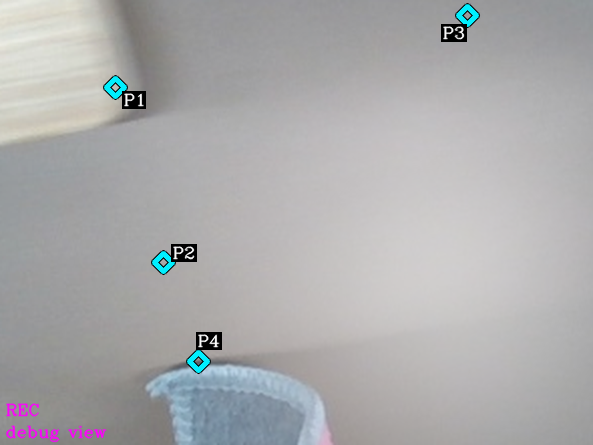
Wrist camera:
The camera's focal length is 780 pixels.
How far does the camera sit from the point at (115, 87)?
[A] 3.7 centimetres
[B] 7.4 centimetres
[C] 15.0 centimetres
C
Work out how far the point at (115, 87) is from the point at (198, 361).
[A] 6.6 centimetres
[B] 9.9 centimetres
A
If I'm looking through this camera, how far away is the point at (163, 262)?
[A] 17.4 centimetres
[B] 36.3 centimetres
A
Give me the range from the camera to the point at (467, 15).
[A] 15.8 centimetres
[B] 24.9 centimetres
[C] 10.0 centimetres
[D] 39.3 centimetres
A
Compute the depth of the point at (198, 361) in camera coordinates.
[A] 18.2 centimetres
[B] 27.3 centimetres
A
